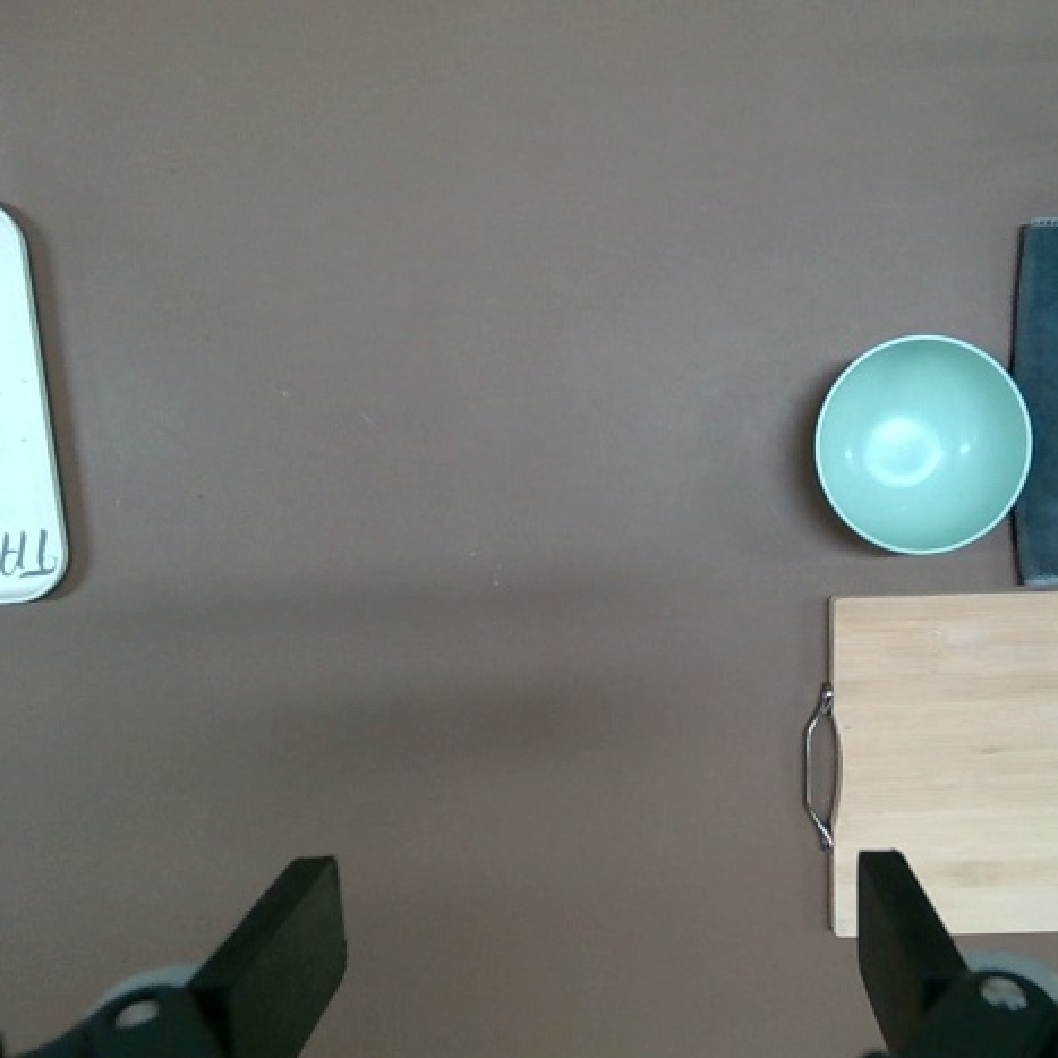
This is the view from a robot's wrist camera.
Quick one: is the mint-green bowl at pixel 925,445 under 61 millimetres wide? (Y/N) N
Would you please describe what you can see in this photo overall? A mint-green bowl sits on the right side of a mostly empty surface, next to a dark, fabric-like item and above a light wooden board with a metal handle. On the left edge, part of a white object with rounded corners and dark handwritten-looking lettering is visible. Two dark gripper fingers reach in from the bottom corners.
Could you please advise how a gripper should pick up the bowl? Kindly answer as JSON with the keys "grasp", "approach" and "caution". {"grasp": "pinch the rim with one finger inside and one outside", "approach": "from above, on the left side of the rim where there is open space", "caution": "grip gently, lift it level and avoid catching the dark item beside it"}
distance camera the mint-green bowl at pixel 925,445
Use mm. 574 millimetres
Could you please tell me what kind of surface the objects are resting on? A plain, brownish flat surface
